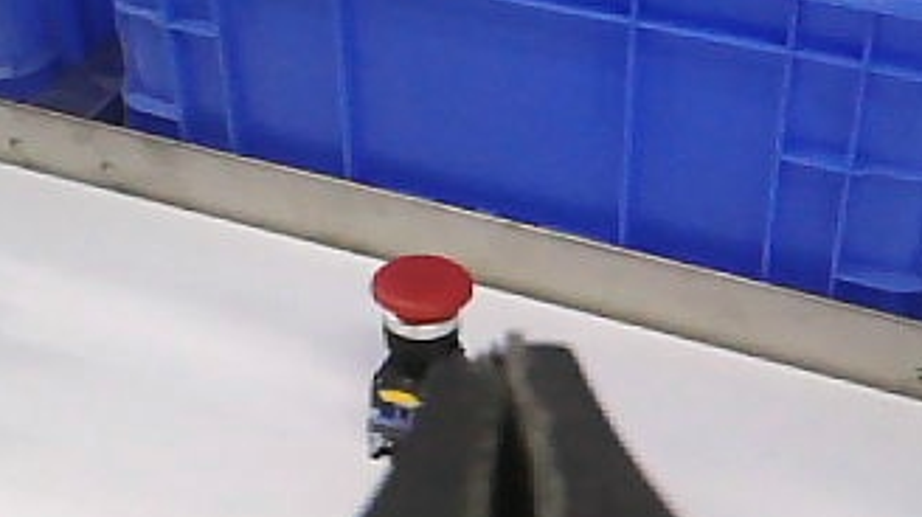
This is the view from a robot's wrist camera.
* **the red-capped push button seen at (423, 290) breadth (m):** 0.036
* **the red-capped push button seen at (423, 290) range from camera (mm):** 509
